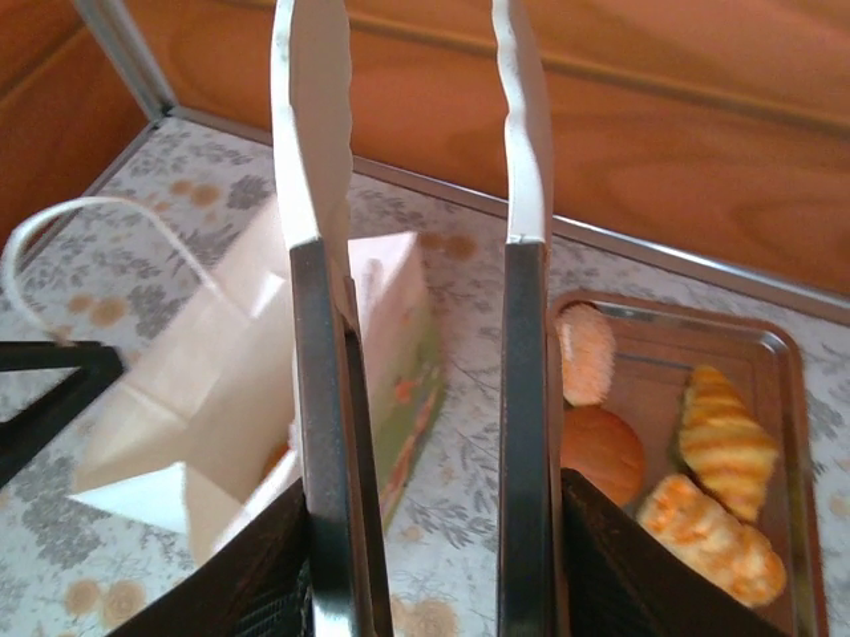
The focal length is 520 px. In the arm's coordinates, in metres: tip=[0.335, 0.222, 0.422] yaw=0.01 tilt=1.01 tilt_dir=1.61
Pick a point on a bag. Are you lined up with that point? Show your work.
Bag: pixel (241, 385)
Spot straight below the gripper: (461, 602)
Gap right in the picture ≈ -0.144 m
Gap up in the picture ≈ 0.124 m
Picture right, in the arm's axes = (cos(yaw), sin(yaw)) = (cos(0.01), sin(0.01)) = (1.000, 0.010)
Picture up, in the arm's axes = (-sin(yaw), cos(yaw)) = (-0.010, 1.000)
Move = gap right × picture right + gap up × picture up = -0.144 × (1.000, 0.010) + 0.124 × (-0.010, 1.000) = (-0.145, 0.123) m
Goal = tip + move = (0.335, 0.222) + (-0.145, 0.123) = (0.190, 0.345) m
Distance to move = √((-0.145)² + 0.123²) = 0.190 m
Lined up (within 0.02 m)? 0.190 ≥ 0.02, so no
